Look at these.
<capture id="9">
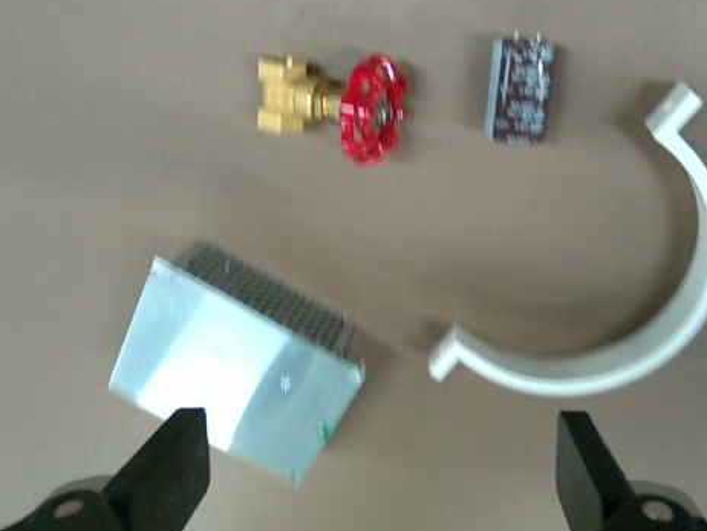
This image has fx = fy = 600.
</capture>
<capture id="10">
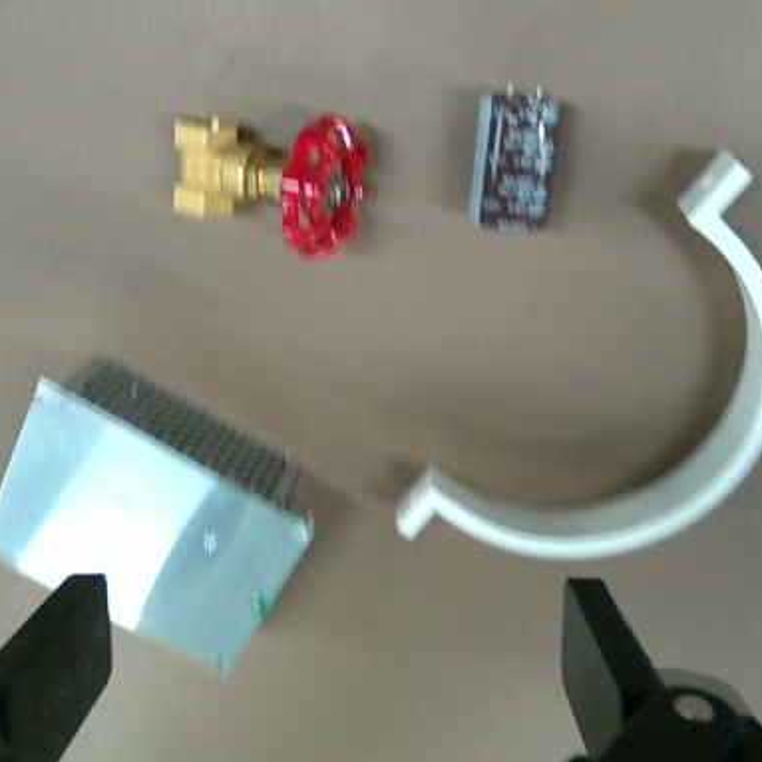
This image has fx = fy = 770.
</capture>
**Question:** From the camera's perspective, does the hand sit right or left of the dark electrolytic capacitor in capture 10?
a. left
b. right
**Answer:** a

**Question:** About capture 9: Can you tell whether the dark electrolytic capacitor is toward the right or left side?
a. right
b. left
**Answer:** a

